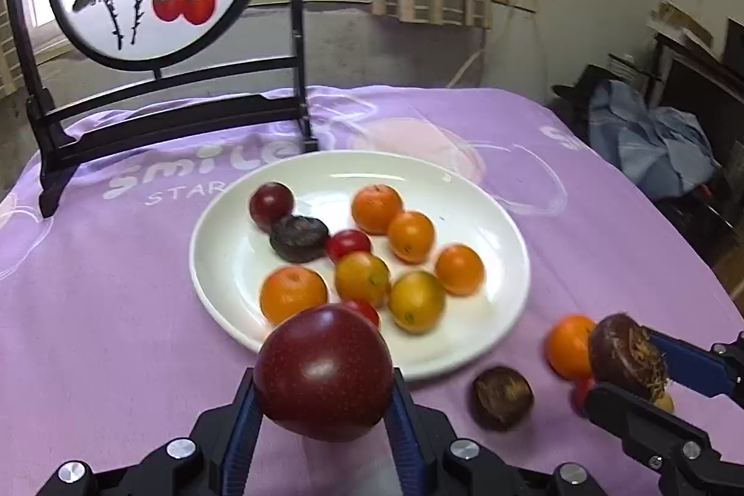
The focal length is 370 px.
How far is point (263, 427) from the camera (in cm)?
20.4
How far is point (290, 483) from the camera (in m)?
0.182
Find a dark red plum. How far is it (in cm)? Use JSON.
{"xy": [323, 373], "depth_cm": 9.7}
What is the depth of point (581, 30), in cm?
84.9
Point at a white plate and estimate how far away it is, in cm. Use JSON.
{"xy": [230, 264], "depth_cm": 28.3}
